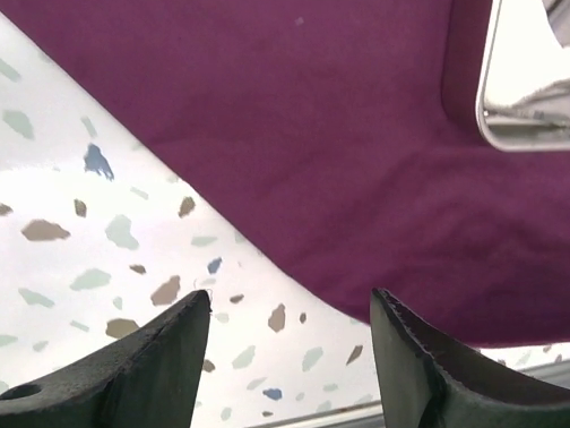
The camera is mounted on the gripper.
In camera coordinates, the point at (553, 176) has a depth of 0.31 m.
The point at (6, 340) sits 0.25 m from the camera.
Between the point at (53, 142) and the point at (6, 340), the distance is 0.12 m.
